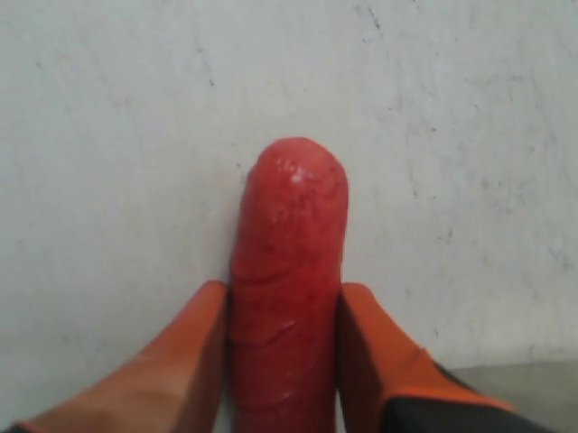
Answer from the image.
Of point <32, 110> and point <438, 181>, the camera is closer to point <32, 110>.
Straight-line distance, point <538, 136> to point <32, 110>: 5.7in.
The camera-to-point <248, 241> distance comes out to 4.1in.
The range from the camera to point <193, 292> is 4.7in.
